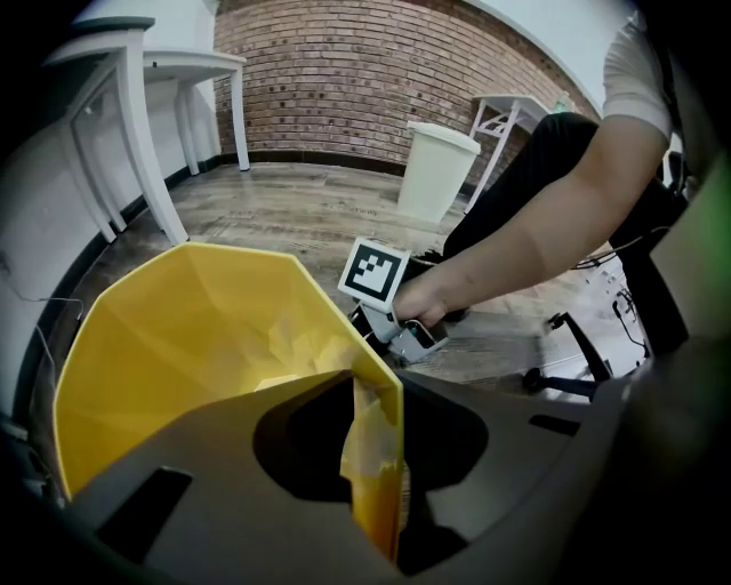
Q: Which is nearer to the camera, would you say: the surface at (x=372, y=210) or the surface at (x=471, y=377)?
A: the surface at (x=471, y=377)
Q: Which has the lower depth value, the surface at (x=310, y=213) or the surface at (x=328, y=253)?
A: the surface at (x=328, y=253)
Q: The surface at (x=432, y=323) and the surface at (x=495, y=327): which of them is farther from the lens?
A: the surface at (x=495, y=327)
Q: what's the real distance the surface at (x=372, y=210) to the surface at (x=495, y=327)
Give it in metres.
A: about 0.684 meters
Q: Now find how far the surface at (x=310, y=213) is from the surface at (x=432, y=323). Give it in metres.
A: about 0.660 meters
Q: How far from the camera would you say the surface at (x=462, y=165) is in metres?
A: about 0.576 meters
